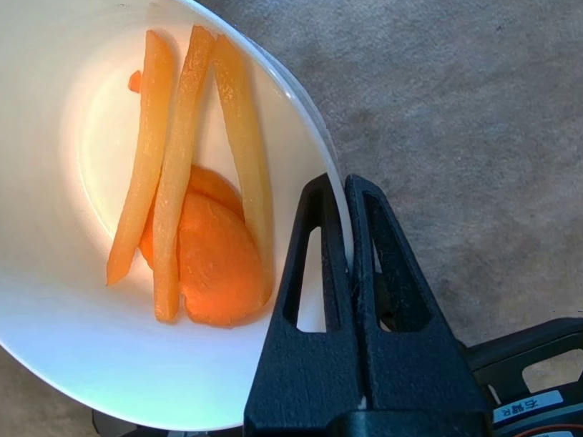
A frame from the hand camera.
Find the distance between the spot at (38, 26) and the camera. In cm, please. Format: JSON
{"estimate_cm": 12.5}
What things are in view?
White bowl, fry-like sticks, orange pieces, black gripper
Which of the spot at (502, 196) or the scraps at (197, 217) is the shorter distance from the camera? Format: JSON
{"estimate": "scraps at (197, 217)"}
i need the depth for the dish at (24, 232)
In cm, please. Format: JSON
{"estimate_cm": 15.2}
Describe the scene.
A black gripper is closed on the rim of a white bowl, seen from above. Inside the bowl are yellowish sticks that look like fries and some rounded orange pieces. The surface behind is a mottled grey-brown.
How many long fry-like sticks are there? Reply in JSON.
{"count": 3}
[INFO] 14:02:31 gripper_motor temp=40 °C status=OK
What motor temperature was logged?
The logged gripper motor temperature was 40 °C.
